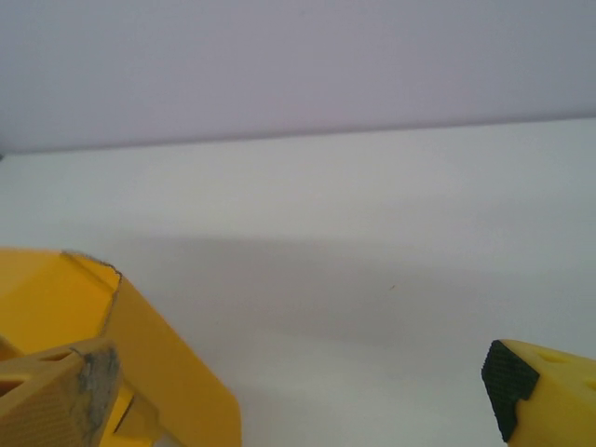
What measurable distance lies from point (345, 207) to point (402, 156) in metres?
0.116

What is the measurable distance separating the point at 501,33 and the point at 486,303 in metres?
0.323

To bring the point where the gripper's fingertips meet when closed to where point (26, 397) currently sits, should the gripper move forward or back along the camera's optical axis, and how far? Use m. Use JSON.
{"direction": "back", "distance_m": 0.029}

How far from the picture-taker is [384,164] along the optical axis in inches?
18.85

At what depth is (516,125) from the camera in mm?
484

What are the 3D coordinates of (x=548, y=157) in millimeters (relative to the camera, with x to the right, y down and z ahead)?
(297, -78, 431)

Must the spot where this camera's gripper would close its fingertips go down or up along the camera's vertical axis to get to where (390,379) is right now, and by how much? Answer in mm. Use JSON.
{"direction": "down", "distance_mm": 91}

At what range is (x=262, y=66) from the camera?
0.500 metres

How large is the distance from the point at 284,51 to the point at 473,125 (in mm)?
288

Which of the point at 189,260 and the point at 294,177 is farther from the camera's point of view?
the point at 294,177

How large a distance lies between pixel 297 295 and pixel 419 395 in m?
0.141

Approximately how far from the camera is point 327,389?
0.971ft

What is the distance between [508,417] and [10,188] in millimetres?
779

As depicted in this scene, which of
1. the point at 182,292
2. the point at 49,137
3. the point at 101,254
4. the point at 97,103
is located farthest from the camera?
the point at 49,137

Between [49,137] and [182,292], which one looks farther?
[49,137]

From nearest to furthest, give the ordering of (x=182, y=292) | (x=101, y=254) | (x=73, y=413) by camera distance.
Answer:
(x=73, y=413)
(x=182, y=292)
(x=101, y=254)

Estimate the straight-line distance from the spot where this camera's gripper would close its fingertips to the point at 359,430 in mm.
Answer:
219

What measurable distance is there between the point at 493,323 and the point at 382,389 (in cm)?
11.2

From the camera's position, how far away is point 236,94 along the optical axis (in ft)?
1.767

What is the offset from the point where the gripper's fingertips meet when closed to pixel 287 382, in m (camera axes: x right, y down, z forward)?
(-0.012, 0.099, 0.212)

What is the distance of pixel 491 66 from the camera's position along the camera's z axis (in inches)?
17.99

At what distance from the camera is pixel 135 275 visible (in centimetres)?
42.5

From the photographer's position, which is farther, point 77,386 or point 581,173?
point 581,173

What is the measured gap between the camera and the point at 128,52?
51.4 centimetres

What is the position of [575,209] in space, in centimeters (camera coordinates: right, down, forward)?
(28.5, -1.4, 37.3)

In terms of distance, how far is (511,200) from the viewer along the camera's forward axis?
0.396m

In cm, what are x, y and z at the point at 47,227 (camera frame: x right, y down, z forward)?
(-36.6, 0.7, 52.4)
